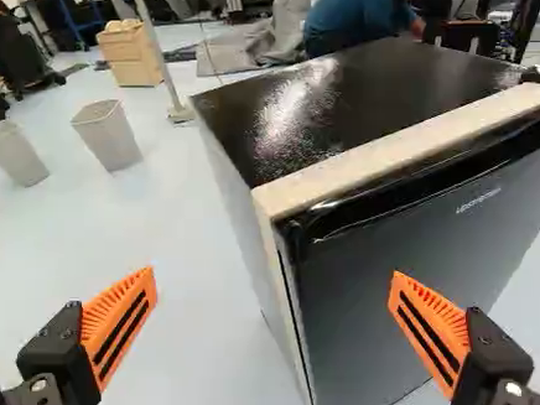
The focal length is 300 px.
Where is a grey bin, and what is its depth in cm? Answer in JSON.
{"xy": [100, 124], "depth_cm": 172.7}
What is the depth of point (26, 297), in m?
1.25
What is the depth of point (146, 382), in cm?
91.7
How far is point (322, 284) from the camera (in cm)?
30.8
